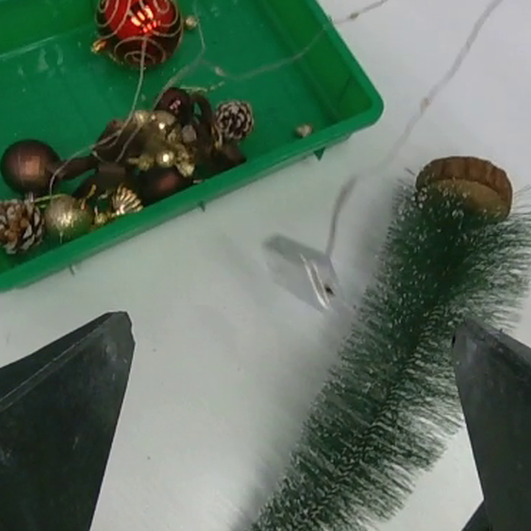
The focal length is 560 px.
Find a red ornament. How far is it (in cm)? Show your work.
Pixel: (139, 19)
Endpoints: (97, 18), (182, 25)
Span in pixels = √((182 − 97)² + (25 − 18)²) = 85 px
True span ≈ 7.4 cm
Distance = focal length × true span ÷ span in pixels = 560 × 7.4 ÷ 85 = 48.8 cm
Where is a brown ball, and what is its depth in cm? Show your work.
Pixel: (27, 162)
Endpoints: (18, 190), (36, 141)
Span in pixels = √((36 − 18)² + (190 − 141)²) = 52 px
True span ≈ 4.4 cm
Distance = focal length × true span ÷ span in pixels = 560 × 4.4 ÷ 52 = 47.4 cm
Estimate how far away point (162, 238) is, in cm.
50.0
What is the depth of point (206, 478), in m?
0.449
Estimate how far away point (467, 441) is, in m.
0.494
